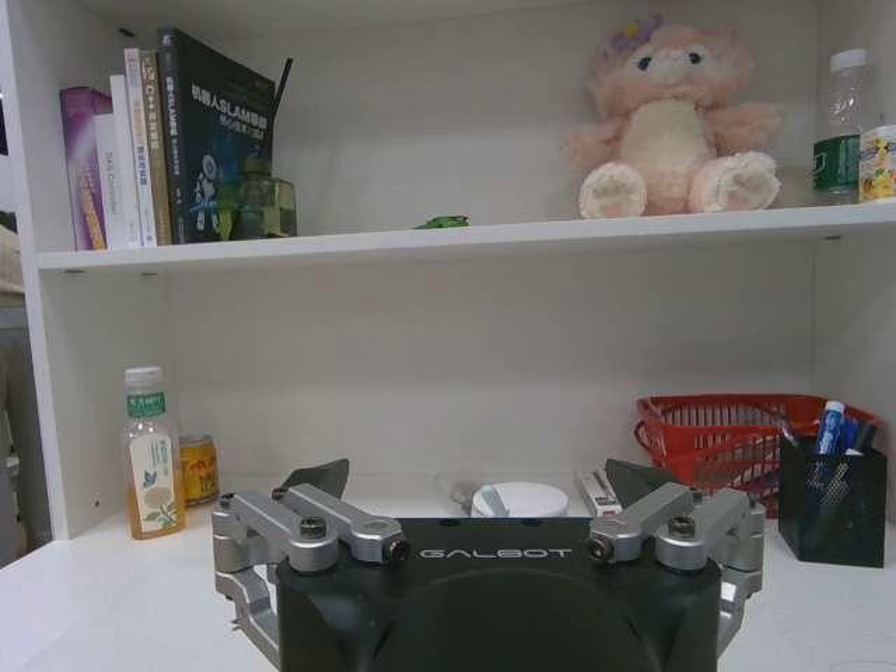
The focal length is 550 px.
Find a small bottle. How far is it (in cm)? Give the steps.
Pixel: (157, 511)
Edge pixels: (142, 367), (159, 535)
Apparent size = sqrt((159 - 142)**2 + (535 - 367)**2) = 169 px
True size ~ 20.5 cm
Depth = focal length * true size / apparent size = 550 * 20.5 / 169 = 66.7 cm
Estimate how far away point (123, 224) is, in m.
0.676
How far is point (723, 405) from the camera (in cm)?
78.1
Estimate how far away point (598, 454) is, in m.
0.816
